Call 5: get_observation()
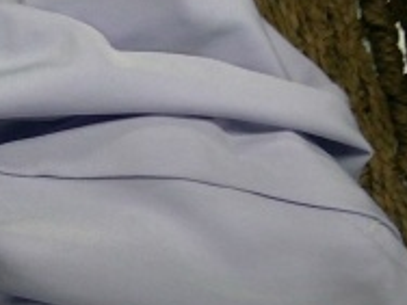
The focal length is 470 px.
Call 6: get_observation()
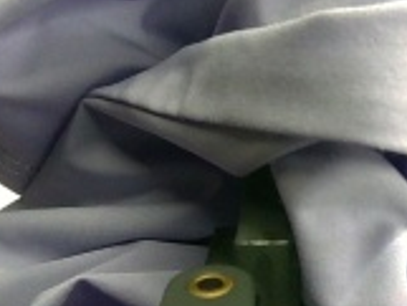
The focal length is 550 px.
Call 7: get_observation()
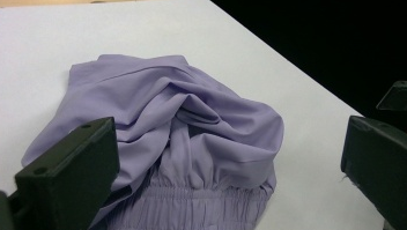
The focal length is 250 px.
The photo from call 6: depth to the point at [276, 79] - 0.08m.
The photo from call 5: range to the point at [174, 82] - 0.10m.
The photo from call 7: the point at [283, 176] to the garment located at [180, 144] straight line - 0.17m.
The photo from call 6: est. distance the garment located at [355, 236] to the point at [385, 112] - 0.02m.
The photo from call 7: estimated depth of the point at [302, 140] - 0.35m.
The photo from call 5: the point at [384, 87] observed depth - 0.17m.
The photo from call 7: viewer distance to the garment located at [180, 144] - 0.17m.
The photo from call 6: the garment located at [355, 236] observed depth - 0.08m.
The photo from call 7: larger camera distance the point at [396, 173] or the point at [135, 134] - The point at [135, 134].
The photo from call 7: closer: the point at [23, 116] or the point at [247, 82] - The point at [23, 116].
